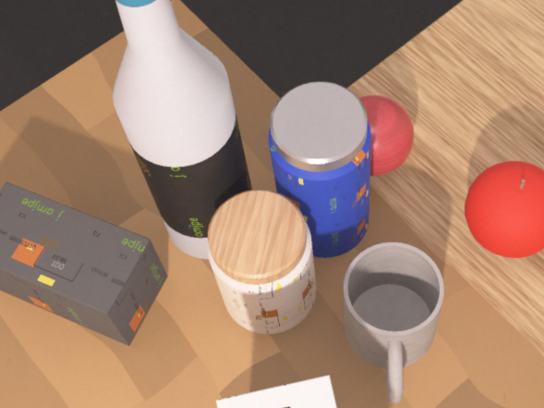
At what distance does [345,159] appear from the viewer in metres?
0.59

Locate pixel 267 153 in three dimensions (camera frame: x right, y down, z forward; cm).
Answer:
(-0.4, -4.4, 76.8)

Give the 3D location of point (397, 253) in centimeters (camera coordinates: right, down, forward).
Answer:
(9.2, 3.6, 64.4)

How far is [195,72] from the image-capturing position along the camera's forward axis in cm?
54.5

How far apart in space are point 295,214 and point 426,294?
0.13 metres

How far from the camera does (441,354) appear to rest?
672 mm

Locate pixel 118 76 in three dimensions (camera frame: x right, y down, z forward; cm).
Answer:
(-9.7, -8.0, 56.2)

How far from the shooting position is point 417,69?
2.611 ft

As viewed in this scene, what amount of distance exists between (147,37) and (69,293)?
22.1cm

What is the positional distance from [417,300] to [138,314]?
0.710 ft

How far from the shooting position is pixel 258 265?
1.962ft

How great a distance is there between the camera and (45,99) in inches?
32.05

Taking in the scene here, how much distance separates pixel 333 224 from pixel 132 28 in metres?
0.23

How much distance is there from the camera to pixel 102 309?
635 mm

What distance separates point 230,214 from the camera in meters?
0.62

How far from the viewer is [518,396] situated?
65.2 centimetres
